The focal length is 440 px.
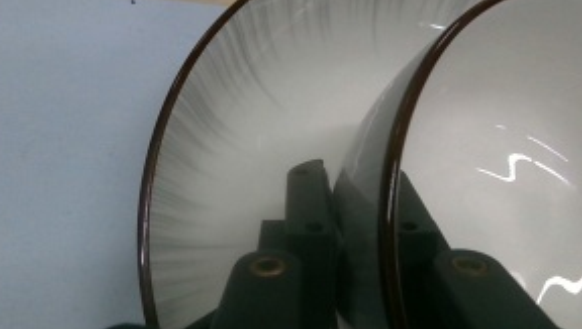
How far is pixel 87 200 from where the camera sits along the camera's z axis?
0.119 m

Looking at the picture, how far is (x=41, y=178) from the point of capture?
11.7 centimetres

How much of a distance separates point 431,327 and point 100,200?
0.302 feet

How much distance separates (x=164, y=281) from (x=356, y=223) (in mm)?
45

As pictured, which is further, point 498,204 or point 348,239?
point 498,204

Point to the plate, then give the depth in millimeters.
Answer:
(277, 99), 133 millimeters

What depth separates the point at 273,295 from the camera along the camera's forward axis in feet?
0.208

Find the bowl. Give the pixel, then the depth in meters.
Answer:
(558, 178), 0.130 meters

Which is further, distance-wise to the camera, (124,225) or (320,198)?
(124,225)

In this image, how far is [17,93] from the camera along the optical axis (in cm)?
12.1

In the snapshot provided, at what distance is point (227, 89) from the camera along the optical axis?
0.119m

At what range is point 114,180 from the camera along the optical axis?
0.403 feet

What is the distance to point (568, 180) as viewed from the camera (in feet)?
0.423

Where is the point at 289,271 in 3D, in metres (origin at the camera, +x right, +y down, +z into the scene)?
(0.000, 0.017, 0.069)

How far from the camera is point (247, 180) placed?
0.125 metres

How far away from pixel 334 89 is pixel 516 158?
6.1 centimetres

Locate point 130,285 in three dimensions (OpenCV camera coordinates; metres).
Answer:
(-0.043, 0.032, 0.117)

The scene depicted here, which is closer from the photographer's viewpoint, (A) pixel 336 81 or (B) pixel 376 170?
(B) pixel 376 170

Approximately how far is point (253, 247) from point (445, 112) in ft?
0.221
